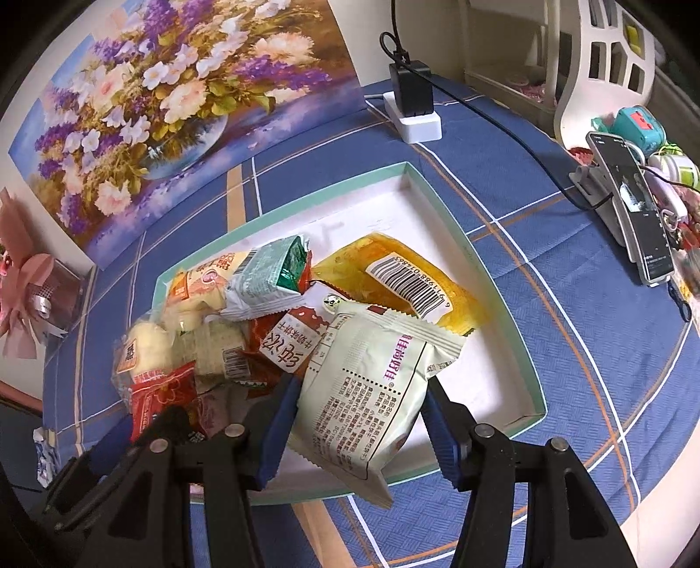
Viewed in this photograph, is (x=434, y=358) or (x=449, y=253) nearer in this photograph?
(x=434, y=358)

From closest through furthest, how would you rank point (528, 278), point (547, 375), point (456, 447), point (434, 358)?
point (456, 447)
point (434, 358)
point (547, 375)
point (528, 278)

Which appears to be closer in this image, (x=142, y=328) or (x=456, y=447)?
(x=456, y=447)

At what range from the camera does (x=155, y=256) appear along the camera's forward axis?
12.47 inches

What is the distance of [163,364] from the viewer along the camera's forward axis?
0.524ft

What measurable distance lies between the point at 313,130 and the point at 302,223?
20.9 cm

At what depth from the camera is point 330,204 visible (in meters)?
0.241

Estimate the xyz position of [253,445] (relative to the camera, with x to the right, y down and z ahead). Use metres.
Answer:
(-0.030, 0.041, 0.068)

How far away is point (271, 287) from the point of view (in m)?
0.172

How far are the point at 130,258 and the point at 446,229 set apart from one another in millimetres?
491

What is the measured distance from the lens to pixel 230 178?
339mm

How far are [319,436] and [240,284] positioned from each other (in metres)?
0.129

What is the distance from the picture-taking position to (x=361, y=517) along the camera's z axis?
14.3 cm

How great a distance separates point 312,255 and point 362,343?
0.478 feet

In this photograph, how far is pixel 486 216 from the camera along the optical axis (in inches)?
8.40

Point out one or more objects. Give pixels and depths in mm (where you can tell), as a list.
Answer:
- stand (607,213)
- tray (376,210): 240 mm
- orange packet (394,271): 153 mm
- pale green packet (376,350): 107 mm

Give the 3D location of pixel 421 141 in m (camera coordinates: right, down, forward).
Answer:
(0.083, -0.203, 0.274)

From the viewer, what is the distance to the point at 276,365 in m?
0.158
